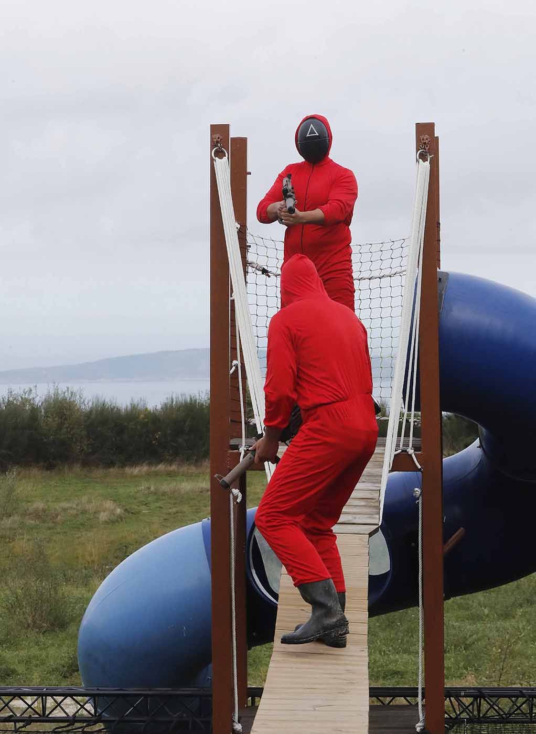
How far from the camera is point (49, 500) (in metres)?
31.7

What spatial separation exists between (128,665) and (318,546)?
400 centimetres

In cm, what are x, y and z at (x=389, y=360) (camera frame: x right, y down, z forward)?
(69, -4, 1033)

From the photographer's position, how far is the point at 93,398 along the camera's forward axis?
145 feet

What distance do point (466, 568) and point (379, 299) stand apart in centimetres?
164

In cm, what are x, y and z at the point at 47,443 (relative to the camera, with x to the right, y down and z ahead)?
(-491, 170, 4084)

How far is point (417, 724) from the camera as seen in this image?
26.5 feet

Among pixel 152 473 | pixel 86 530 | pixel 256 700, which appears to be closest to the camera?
pixel 256 700

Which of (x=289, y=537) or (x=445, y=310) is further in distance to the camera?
(x=445, y=310)

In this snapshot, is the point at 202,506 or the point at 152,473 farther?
the point at 152,473

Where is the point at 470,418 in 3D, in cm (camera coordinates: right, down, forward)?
(105, 26, 948)

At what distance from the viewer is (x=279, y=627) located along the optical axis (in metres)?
6.81

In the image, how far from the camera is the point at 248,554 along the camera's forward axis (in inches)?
400

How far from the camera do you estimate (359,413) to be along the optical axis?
6.62 metres

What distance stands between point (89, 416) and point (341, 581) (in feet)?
117

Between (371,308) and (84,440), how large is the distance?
1214 inches

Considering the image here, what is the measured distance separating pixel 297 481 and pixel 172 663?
4373 mm

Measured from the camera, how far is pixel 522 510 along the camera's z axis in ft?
33.7

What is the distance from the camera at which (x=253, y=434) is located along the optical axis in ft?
34.3

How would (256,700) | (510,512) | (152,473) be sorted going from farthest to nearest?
(152,473)
(256,700)
(510,512)

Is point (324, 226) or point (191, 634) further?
point (191, 634)

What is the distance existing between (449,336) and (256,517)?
2664 mm

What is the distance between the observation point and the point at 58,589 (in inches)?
768
